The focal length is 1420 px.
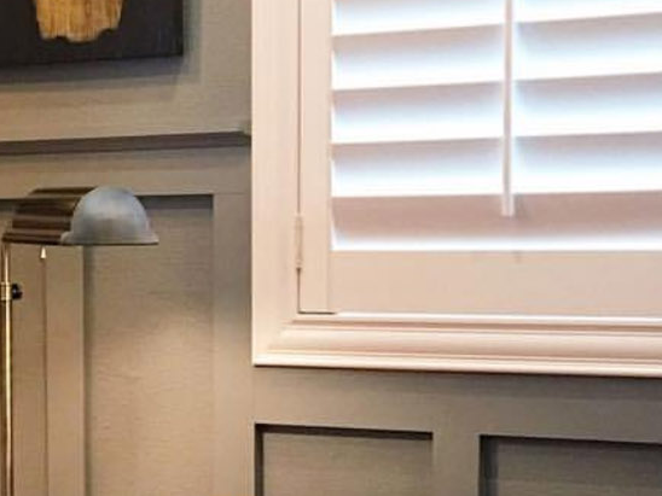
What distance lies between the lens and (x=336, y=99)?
2334 millimetres

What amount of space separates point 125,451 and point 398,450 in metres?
0.50

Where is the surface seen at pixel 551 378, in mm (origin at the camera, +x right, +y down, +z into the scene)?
(331, 197, 2236)

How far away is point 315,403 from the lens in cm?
237

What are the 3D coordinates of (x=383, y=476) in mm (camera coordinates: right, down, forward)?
(82, 369, 2355)

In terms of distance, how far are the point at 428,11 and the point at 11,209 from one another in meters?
0.87

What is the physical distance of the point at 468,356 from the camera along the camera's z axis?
7.48 feet

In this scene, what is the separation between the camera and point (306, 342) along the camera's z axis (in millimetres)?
2372

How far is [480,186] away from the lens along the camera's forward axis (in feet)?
7.42

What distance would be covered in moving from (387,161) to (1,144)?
2.41ft

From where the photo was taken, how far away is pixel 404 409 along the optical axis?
2317 millimetres

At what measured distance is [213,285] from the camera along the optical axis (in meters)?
2.44

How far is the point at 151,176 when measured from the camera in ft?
8.06

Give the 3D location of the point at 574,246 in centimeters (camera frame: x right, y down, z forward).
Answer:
(37, 0, 222)

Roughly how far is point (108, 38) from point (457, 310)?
77 centimetres

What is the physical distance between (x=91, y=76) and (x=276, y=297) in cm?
53

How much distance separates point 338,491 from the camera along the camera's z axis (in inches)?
93.8

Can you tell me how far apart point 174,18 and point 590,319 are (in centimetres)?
85
